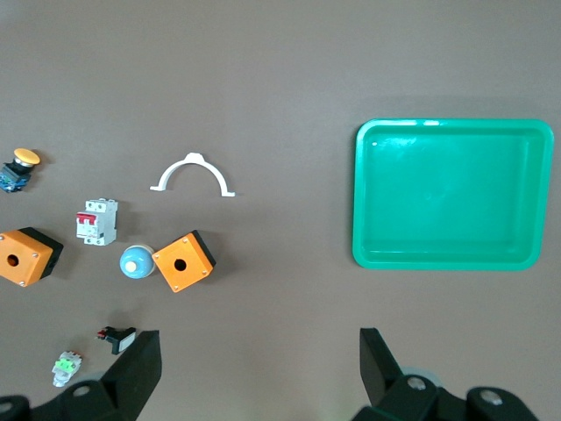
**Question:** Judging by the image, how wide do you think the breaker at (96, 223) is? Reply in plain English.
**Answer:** It measures about 63mm.

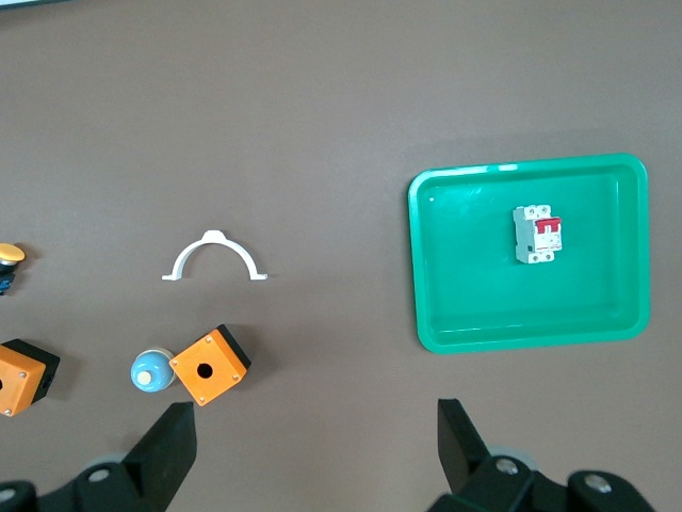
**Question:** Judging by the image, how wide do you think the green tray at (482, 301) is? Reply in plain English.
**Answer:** It measures about 334mm.

